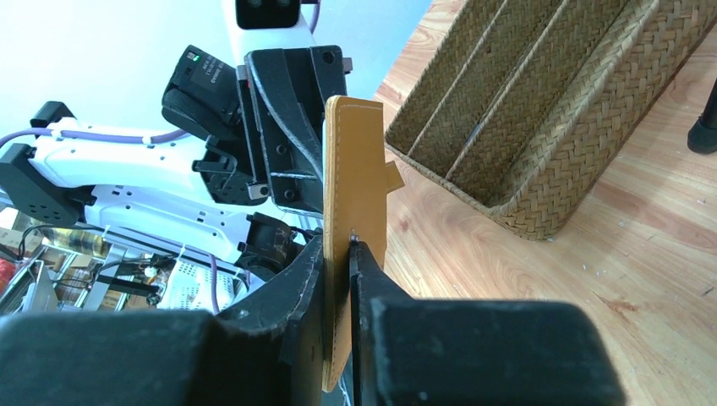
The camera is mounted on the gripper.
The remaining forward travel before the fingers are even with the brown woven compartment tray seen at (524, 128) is 19.6 cm.
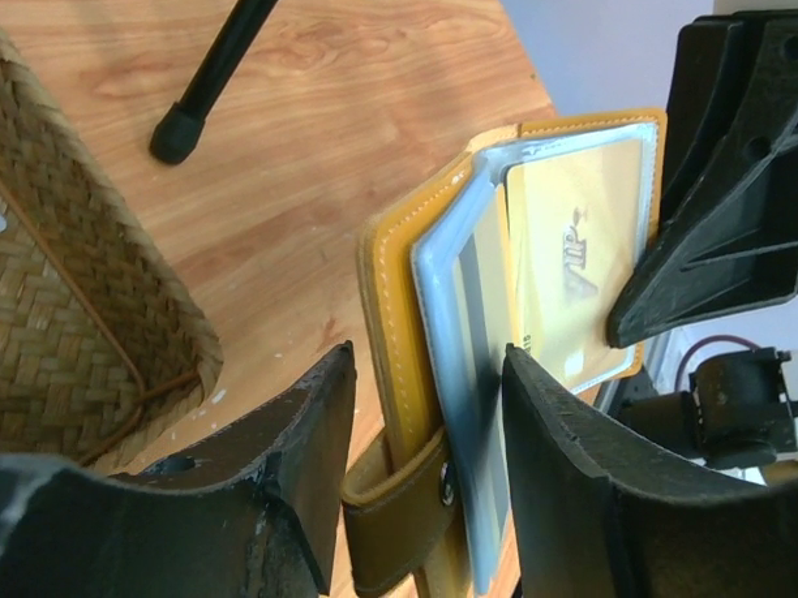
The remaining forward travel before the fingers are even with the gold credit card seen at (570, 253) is 3.9 cm.
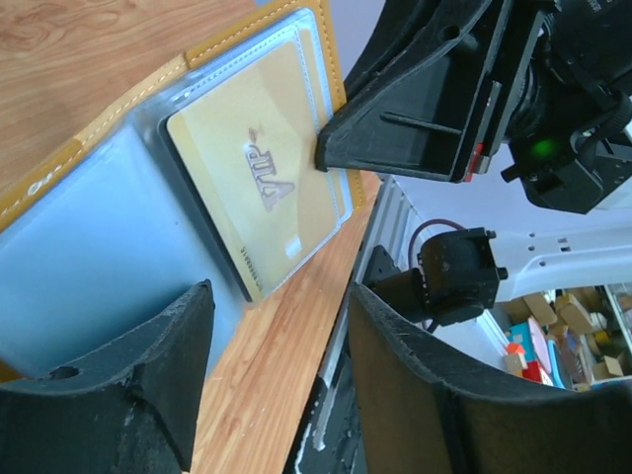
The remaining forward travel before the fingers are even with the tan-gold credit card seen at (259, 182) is 3.1 cm.
